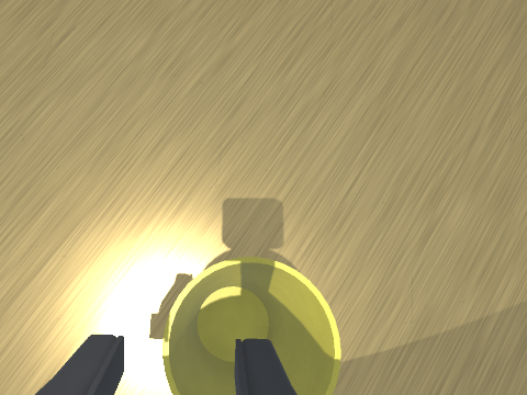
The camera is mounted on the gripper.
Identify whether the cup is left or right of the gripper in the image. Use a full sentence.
The lateral correction needed for the cup is to the right.
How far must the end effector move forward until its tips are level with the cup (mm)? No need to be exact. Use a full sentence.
To be level with the cup, the gripper must still advance 166 millimetres.
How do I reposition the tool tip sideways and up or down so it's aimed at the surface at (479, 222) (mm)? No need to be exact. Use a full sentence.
To line the gripper up with the surface at (479, 222), it should move 235 millimetres to the right and 5 millimetres up.
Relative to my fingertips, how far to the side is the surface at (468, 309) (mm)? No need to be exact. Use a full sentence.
The left-right offset of the surface at (468, 309) with respect to the end effector is 214 millimetres to the right.
